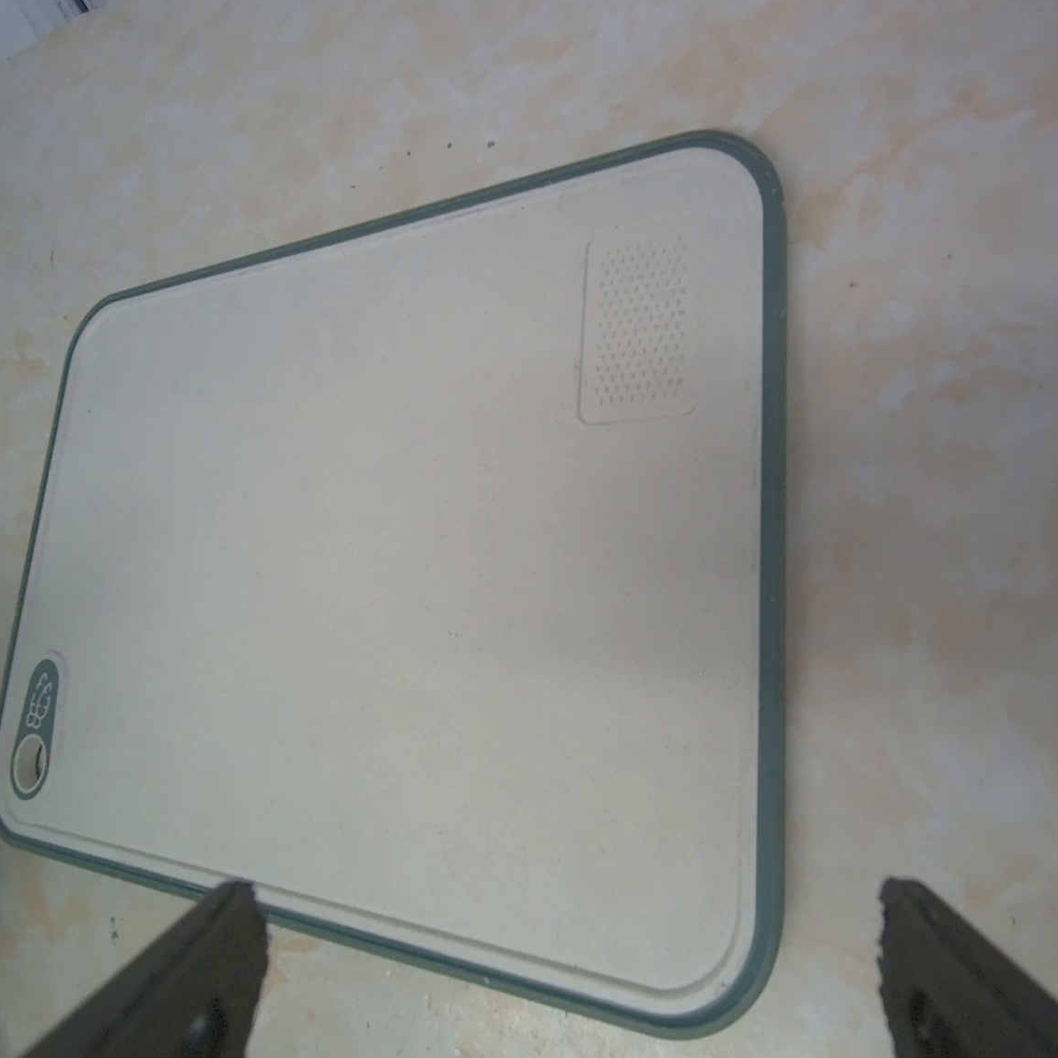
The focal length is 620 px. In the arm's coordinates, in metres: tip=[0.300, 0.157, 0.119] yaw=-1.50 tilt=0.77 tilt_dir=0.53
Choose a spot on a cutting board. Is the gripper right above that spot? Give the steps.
Cutting board: pixel (394, 668)
Spot straight below the gripper: (717, 765)
Error right in the image: about -0.123 m
Error up in the image: about 0.026 m
Image right, in the arm's axes = (cos(yaw), sin(yaw)) = (cos(-1.50), sin(-1.50)) = (0.071, -0.997)
Image up, in the arm's axes = (-sin(yaw), cos(yaw)) = (0.997, 0.071)
Move = error right * image right + error up * image up = -0.123 * (0.071, -0.997) + 0.026 * (0.997, 0.071) = (0.017, 0.124) m
New position = tip + move = (0.300, 0.157) + (0.017, 0.124) = (0.317, 0.281) m
Distance to move = sqrt(0.017^2 + 0.124^2) = 0.125 m
Lined up (within 0.02 m)? 0.125 >= 0.02, so no
